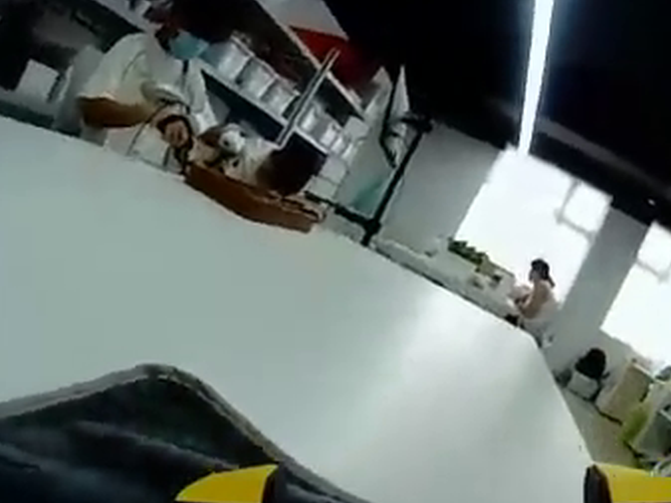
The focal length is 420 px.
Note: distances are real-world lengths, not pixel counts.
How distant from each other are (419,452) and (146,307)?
230 mm

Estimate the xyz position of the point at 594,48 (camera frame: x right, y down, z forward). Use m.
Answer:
(1.912, -1.669, 2.577)

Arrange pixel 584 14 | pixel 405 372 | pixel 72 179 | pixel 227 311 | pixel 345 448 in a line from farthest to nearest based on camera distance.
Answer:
pixel 584 14 → pixel 72 179 → pixel 405 372 → pixel 227 311 → pixel 345 448

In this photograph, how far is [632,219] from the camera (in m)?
4.794

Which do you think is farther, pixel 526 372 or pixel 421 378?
pixel 526 372

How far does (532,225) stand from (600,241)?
1006 millimetres

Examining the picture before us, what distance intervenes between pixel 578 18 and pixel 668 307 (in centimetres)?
437.6

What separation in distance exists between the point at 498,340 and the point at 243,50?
2557 millimetres

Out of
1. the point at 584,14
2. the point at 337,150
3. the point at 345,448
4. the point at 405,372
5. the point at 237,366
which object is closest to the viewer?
the point at 345,448

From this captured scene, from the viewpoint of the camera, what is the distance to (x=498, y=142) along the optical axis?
5314 mm

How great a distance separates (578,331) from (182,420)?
5.810m

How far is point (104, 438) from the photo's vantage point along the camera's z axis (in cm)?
14.7

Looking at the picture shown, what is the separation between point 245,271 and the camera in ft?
1.766

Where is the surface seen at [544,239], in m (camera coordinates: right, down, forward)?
(2.748, -0.192, 5.110)

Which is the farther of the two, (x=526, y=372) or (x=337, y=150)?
(x=337, y=150)

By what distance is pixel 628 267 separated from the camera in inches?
186.71

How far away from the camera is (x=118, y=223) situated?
458mm

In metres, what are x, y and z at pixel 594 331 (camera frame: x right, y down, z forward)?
(3.431, 1.047, 4.807)

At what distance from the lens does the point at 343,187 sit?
17.609ft

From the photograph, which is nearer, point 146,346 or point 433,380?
point 146,346

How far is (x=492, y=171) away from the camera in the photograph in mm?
5368

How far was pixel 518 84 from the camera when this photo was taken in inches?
147.76

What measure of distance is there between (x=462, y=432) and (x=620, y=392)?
15.568 feet
